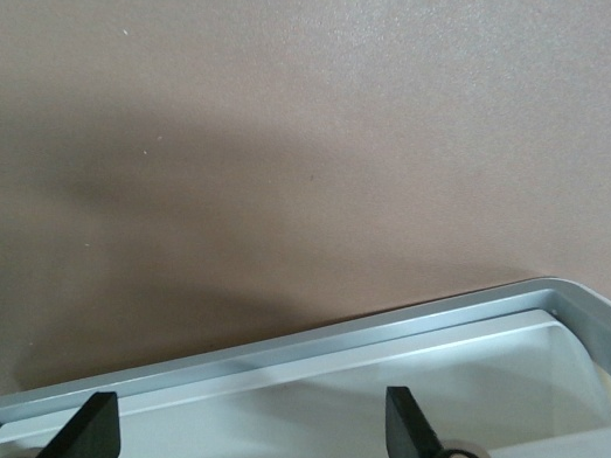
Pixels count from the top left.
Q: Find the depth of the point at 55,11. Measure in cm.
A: 16.1 centimeters
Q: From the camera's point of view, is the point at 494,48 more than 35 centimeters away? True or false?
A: false
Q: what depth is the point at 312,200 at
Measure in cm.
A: 19.0 centimeters
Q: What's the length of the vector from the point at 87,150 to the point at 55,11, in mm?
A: 52 millimeters
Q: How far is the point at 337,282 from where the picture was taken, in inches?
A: 8.0 inches
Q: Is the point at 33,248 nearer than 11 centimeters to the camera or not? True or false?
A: false
